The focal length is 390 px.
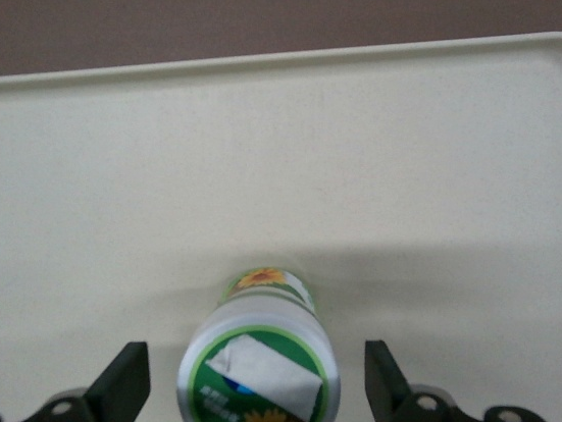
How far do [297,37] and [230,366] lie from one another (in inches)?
6.41

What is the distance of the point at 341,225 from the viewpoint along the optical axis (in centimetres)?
20.7

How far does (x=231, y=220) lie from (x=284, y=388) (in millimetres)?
103

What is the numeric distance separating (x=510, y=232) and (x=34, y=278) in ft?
0.839

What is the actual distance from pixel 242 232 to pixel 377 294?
3.12 inches

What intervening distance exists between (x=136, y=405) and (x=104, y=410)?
0.95 inches

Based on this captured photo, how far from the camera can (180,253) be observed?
0.685ft

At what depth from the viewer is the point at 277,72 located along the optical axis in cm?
20.4

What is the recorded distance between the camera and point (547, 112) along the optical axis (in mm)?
203

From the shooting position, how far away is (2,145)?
20.6cm

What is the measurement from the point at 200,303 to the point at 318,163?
97 millimetres

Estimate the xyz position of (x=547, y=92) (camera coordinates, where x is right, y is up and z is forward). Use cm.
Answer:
(13.9, 6.2, 20.3)

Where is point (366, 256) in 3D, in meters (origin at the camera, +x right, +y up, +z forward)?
(0.045, -0.024, 0.208)

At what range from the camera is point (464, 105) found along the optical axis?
0.204 meters

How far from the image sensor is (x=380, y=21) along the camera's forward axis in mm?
203

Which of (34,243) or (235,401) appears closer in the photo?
(235,401)

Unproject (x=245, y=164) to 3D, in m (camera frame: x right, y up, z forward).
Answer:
(-0.019, 0.024, 0.206)

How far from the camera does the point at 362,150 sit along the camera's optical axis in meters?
0.205

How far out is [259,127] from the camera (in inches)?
8.08

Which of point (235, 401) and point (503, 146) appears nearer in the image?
point (235, 401)
